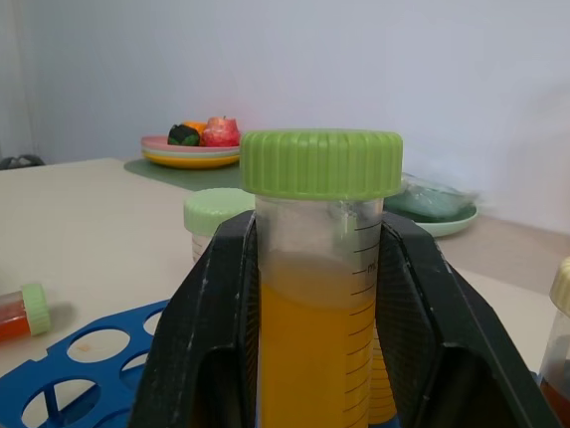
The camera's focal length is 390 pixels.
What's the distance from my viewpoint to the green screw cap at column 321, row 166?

approx. 2.8 inches

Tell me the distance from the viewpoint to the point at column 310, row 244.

approx. 3.1 inches

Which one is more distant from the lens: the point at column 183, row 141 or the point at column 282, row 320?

the point at column 183, row 141

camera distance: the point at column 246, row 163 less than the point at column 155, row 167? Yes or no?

yes

